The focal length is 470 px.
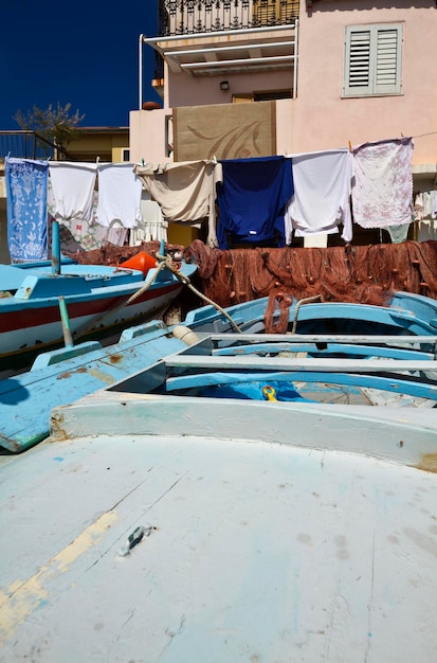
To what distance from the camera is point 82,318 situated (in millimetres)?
5543

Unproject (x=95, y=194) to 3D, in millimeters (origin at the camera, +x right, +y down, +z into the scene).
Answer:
(-2903, -3241, 11094)

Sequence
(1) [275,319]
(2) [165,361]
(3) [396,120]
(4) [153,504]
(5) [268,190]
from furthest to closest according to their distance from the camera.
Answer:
1. (3) [396,120]
2. (5) [268,190]
3. (1) [275,319]
4. (2) [165,361]
5. (4) [153,504]

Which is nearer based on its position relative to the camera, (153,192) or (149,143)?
(153,192)

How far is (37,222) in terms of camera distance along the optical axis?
10820mm

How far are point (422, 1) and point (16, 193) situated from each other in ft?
34.7

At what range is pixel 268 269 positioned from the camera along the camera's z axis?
7242 millimetres

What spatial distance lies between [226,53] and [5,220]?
8.94 meters

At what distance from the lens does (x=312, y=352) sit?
13.1 feet

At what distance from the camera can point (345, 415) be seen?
171 cm

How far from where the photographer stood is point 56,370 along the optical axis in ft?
10.5

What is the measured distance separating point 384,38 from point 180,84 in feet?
18.9

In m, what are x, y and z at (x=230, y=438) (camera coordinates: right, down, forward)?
(0.05, 0.43, 1.86)

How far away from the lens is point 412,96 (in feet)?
37.5

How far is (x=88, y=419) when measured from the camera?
2.03 metres

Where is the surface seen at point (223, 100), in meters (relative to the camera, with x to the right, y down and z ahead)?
(0.15, -6.76, 13.71)

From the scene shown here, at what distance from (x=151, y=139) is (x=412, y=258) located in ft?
28.7

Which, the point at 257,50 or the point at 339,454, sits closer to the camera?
the point at 339,454

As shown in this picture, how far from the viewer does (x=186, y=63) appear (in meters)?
13.6

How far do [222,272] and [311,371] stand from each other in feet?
16.9

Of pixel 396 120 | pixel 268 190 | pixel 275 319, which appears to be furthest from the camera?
pixel 396 120

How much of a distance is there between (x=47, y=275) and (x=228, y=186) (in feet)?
18.1

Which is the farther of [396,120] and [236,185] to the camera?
[396,120]
